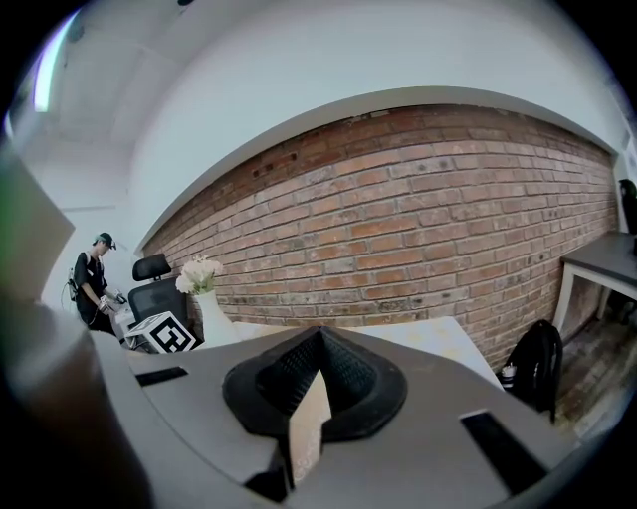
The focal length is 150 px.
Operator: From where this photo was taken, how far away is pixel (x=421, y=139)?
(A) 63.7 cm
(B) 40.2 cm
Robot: (B) 40.2 cm
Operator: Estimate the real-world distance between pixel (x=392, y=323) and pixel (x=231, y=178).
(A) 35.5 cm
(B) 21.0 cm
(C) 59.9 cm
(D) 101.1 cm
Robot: (D) 101.1 cm
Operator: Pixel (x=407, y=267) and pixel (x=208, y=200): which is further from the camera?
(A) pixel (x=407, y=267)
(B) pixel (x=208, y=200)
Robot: (B) pixel (x=208, y=200)
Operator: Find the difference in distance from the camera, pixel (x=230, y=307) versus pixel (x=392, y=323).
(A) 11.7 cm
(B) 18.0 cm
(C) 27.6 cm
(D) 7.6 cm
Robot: (C) 27.6 cm
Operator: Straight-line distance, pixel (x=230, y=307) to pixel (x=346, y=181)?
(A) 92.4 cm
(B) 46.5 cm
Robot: (A) 92.4 cm
